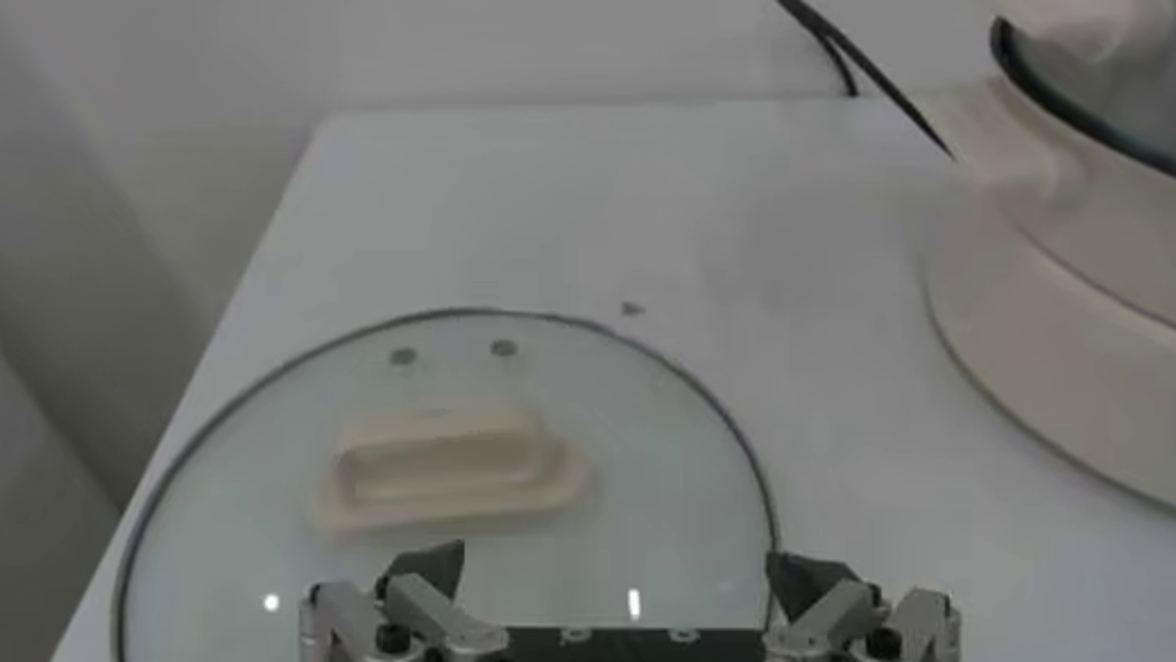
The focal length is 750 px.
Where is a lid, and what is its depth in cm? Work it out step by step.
Location: (642, 556)
Endpoints: (118, 647), (724, 416)
Span in pixels = sqrt((724 - 118)**2 + (647 - 416)**2) = 649 px
Actual span ~ 28.4 cm
Depth = focal length * actual span / span in pixels = 750 * 28.4 / 649 = 32.8 cm
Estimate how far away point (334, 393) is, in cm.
38.6
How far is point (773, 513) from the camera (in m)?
0.333
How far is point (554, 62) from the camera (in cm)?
60.7
